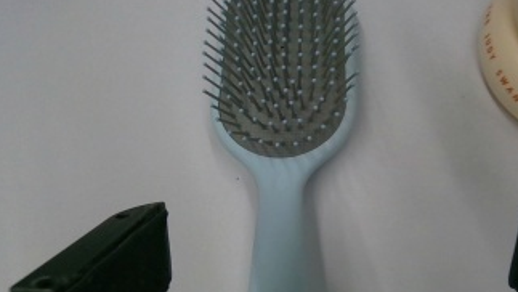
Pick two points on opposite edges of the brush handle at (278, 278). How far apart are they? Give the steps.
Real size ≈ 2.4 cm
Edge pixels: (250, 278), (307, 278)
Size in the image = 307 − 250 = 57 px
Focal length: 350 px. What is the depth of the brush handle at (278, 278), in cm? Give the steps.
Depth = focal length × real size / size in the image = 350 × 2.4 / 57 = 14.7 cm
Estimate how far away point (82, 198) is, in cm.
17.7
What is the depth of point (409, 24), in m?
0.197
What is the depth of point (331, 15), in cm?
16.5
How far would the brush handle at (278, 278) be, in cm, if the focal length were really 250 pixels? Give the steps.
Depth = focal length × real size / size in the image = 250 × 2.4 / 57 = 10.5 cm
